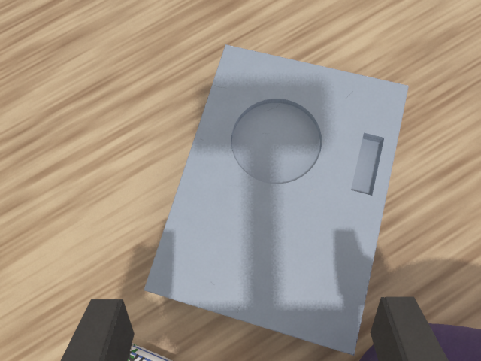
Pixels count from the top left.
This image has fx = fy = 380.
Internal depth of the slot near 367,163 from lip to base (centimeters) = 0.9
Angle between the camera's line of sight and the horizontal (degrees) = 75
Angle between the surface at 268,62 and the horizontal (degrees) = 0
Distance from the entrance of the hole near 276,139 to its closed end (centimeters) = 0.6
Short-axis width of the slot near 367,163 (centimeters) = 1.2
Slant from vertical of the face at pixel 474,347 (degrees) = 0
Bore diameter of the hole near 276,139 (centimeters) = 5.3
